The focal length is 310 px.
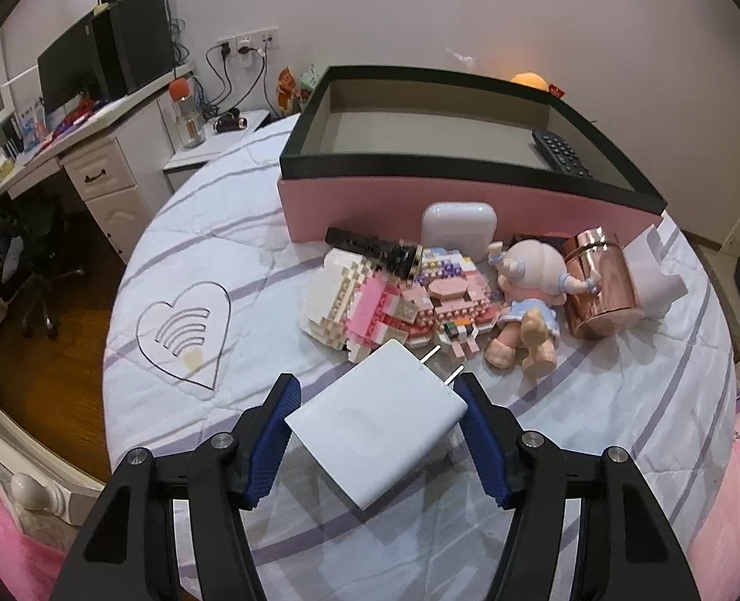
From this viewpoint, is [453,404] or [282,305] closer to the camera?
[453,404]

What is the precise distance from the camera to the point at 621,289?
12.7cm

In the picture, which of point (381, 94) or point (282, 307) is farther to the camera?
point (381, 94)

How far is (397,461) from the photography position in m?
0.084

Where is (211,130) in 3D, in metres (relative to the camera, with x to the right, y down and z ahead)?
(-0.604, -0.641, 0.933)

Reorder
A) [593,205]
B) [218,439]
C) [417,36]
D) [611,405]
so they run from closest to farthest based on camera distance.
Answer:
1. [218,439]
2. [611,405]
3. [593,205]
4. [417,36]

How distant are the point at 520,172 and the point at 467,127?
0.626ft

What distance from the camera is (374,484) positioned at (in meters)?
0.080

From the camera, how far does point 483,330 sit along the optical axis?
0.463 feet

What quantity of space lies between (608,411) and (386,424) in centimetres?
12.7

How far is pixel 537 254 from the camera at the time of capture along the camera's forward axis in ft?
0.469

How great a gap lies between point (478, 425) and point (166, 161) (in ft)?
3.841

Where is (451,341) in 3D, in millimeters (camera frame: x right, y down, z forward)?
(36, 18, 131)

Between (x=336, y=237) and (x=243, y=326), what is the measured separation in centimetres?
7.2

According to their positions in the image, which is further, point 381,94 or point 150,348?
point 381,94

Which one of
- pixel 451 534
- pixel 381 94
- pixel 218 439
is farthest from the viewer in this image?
pixel 381 94

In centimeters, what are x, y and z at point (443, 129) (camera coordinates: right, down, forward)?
(7.7, -18.0, 28.6)

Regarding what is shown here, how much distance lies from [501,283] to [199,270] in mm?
175

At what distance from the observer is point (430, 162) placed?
147 mm

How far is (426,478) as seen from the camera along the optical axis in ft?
0.364

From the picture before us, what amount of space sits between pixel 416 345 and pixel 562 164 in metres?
0.241

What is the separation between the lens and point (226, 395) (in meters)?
0.129

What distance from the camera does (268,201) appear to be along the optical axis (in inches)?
8.34
